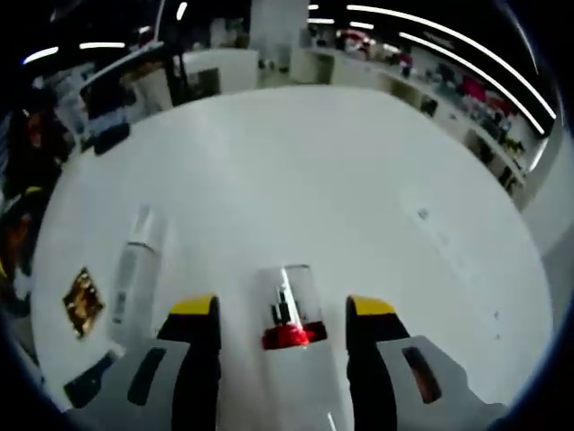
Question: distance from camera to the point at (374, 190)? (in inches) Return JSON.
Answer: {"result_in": 8.6}

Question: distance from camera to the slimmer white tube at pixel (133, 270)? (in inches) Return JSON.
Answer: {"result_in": 4.1}

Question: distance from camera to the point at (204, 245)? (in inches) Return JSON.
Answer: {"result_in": 6.2}

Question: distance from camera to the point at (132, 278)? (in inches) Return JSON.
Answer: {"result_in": 4.0}

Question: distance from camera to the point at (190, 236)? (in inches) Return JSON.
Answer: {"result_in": 6.4}

